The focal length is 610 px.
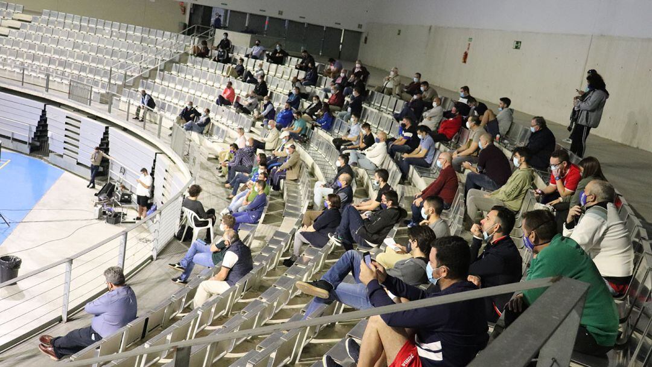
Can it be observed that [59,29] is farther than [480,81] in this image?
Yes

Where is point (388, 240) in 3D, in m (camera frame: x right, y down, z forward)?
(0.61, 0.56, 5.89)

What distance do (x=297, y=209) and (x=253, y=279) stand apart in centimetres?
302

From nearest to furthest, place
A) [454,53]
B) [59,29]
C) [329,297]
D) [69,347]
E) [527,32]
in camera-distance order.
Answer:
[329,297] → [69,347] → [527,32] → [454,53] → [59,29]

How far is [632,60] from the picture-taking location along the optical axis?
1133 cm

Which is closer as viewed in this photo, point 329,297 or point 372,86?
point 329,297

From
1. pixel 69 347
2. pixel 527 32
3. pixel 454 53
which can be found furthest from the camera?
pixel 454 53

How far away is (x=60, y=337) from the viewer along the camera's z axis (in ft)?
19.8

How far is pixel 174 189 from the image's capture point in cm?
1414

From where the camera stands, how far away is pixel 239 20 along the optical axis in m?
28.9

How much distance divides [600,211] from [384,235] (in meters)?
2.80

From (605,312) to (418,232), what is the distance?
5.79 feet

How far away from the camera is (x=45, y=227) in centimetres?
1426

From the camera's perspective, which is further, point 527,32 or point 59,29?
point 59,29

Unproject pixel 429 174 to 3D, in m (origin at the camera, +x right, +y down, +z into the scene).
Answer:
(1.58, -0.14, 9.24)

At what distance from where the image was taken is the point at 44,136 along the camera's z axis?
20875mm

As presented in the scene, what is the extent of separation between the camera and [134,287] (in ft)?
24.8

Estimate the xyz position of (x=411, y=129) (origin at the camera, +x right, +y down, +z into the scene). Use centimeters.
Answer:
(151, -96, 1073)

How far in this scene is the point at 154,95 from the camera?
21.1 metres

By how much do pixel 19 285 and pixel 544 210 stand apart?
8647mm

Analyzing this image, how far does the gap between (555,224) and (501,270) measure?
2.44ft

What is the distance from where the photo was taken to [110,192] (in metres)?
16.1

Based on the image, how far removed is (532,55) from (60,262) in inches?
504
